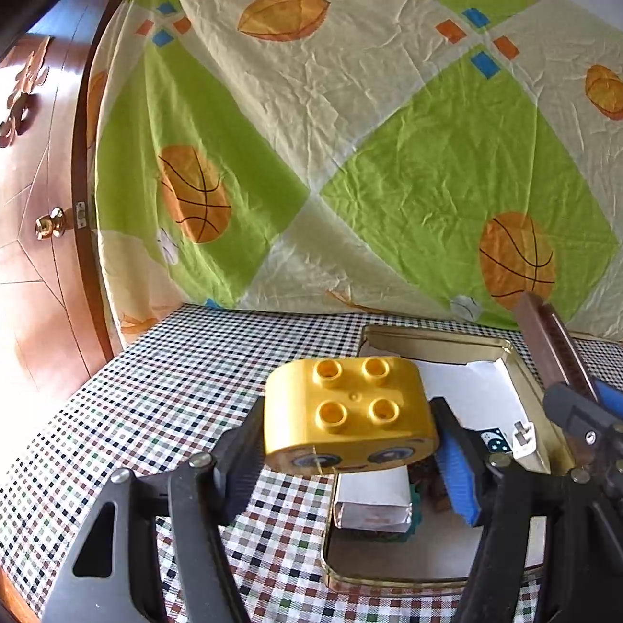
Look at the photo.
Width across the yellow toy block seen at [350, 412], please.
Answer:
2.2 in
